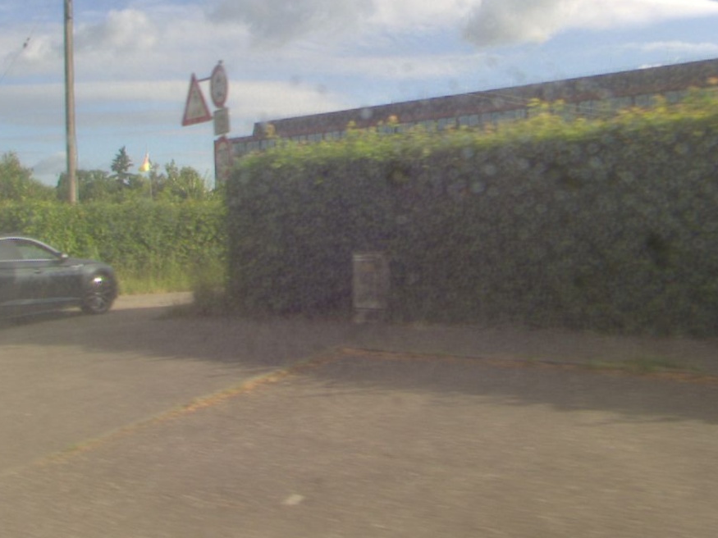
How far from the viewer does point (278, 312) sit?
10.8 meters

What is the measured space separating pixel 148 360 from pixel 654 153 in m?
5.41

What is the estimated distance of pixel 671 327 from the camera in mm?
8092

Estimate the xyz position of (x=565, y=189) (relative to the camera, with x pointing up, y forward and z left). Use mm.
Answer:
(809, 8573, -2174)

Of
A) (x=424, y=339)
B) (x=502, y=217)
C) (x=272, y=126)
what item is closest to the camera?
(x=424, y=339)

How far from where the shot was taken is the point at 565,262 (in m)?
8.64

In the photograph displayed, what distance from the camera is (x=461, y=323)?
30.4 ft

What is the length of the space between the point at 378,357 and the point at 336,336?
0.97m

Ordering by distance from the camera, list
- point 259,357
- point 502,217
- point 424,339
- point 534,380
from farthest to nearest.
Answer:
1. point 502,217
2. point 424,339
3. point 259,357
4. point 534,380

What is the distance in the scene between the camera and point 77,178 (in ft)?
64.3

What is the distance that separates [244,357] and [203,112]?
526cm

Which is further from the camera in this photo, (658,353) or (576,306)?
(576,306)

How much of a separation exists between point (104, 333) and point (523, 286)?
205 inches

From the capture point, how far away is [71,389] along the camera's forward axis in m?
6.87

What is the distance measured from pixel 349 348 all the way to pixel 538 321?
2.14 meters

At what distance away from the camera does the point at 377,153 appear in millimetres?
9940

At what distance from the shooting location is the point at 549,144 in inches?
345

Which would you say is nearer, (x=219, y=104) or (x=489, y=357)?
(x=489, y=357)

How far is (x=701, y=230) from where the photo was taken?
7.77 meters

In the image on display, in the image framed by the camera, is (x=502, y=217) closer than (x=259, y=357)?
No

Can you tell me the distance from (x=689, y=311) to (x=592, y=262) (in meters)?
1.05

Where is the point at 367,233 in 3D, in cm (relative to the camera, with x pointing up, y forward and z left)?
(42, 1000, -9)

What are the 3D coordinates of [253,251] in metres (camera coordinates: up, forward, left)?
(0.24, 10.99, 1.45)
